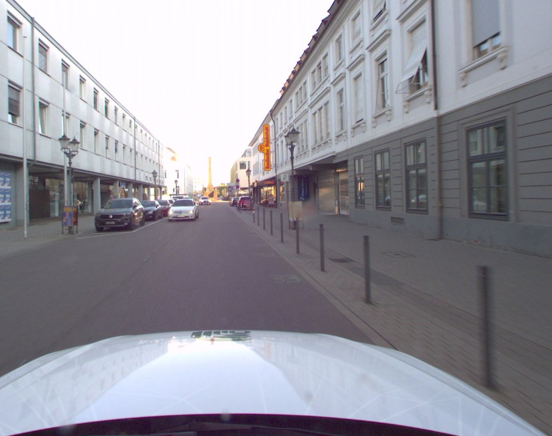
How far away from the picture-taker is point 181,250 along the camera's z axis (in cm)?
995

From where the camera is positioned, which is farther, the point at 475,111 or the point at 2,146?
the point at 2,146

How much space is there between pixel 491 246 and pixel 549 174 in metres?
2.37

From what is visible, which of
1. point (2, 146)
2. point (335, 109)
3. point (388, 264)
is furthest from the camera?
point (335, 109)

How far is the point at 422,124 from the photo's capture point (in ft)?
43.0

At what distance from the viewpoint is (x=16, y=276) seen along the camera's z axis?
22.2ft

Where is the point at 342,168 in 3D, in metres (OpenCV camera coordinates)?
(4.41, -3.48, 26.62)

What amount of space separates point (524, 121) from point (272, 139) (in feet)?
124

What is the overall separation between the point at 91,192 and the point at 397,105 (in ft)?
110

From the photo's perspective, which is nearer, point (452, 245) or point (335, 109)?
point (452, 245)

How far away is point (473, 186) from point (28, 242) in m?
14.5

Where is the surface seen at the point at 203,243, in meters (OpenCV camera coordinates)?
(-2.37, 0.80, 11.50)

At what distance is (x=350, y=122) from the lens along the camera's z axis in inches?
769

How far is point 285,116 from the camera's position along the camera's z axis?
36.9 m

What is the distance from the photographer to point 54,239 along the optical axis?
43.1 ft

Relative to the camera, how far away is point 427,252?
9.88m

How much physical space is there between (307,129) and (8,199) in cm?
2098

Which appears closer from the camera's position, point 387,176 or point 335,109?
point 387,176

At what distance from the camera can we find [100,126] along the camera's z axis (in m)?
29.6

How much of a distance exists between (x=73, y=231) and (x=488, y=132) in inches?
607

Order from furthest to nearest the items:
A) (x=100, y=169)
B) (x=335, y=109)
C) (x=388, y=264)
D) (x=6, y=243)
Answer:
(x=100, y=169), (x=335, y=109), (x=6, y=243), (x=388, y=264)

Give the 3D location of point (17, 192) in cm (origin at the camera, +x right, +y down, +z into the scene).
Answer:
(-1409, -131, 1780)

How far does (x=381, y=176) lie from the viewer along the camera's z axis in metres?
16.9
